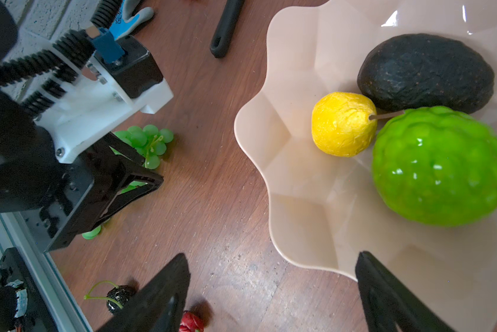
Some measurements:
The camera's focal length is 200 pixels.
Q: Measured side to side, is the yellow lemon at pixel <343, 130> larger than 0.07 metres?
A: No.
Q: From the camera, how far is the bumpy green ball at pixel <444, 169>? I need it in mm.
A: Approx. 109 millimetres.
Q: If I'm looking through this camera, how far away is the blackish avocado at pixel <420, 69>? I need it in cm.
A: Approx. 13.8 centimetres.
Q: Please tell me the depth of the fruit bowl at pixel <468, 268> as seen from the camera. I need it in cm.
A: Approx. 12.5 centimetres.
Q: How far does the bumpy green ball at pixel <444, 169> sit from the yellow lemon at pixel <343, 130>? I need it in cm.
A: Approx. 6.3 centimetres.
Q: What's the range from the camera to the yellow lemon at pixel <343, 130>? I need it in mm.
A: Approx. 150 millimetres.
